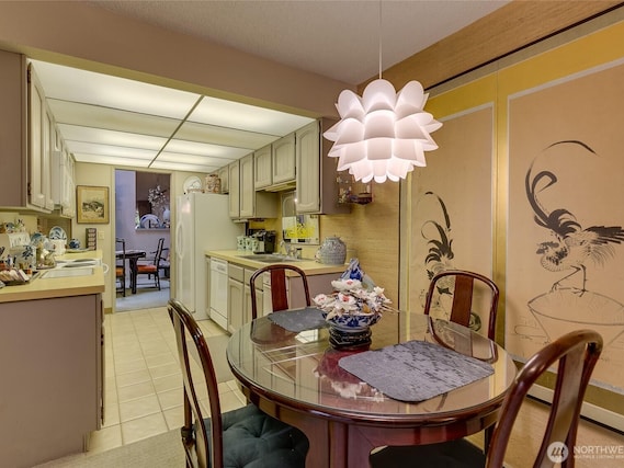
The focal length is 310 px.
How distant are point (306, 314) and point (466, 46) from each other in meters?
1.90

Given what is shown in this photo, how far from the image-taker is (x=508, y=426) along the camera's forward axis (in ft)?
2.18

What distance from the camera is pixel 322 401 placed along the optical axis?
89cm

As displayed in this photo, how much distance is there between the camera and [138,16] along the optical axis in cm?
178

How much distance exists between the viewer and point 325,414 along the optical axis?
86 cm

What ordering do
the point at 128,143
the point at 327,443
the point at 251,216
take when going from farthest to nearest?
the point at 251,216 → the point at 128,143 → the point at 327,443

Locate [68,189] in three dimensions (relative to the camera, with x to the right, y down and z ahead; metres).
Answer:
(-2.74, -0.50, 3.38)

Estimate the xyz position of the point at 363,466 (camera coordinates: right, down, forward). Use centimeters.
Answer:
(14, 65, 88)

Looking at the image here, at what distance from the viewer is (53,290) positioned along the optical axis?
61.3 inches

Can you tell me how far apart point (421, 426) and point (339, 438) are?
23 centimetres

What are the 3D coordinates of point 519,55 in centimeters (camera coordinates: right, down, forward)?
(110, -95, 172)

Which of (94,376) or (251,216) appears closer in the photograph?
(94,376)

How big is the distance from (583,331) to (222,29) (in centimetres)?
224

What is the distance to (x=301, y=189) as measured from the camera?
3.03 m

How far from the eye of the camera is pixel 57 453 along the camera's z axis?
1.62 metres

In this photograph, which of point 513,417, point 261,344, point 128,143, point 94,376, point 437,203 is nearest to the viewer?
point 513,417

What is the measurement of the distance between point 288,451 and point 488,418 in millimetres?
661

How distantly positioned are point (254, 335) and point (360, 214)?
1684mm

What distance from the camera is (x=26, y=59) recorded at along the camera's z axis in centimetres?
162

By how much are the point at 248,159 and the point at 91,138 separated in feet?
5.59

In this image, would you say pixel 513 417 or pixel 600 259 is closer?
pixel 513 417

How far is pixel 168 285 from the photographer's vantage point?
6.59 meters

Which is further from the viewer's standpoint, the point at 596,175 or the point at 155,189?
the point at 155,189
